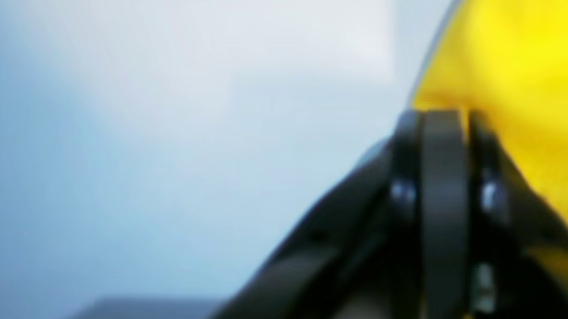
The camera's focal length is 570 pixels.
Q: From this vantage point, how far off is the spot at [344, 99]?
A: About 128 millimeters
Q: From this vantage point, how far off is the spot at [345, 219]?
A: About 88 millimeters
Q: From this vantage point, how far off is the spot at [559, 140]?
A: About 113 millimeters
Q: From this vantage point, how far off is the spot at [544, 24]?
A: About 115 millimeters
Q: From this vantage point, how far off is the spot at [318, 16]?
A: About 131 millimeters
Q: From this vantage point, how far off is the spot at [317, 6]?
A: About 132 millimeters
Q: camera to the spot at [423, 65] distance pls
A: About 126 millimeters
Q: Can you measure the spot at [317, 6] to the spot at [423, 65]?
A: About 27 millimeters
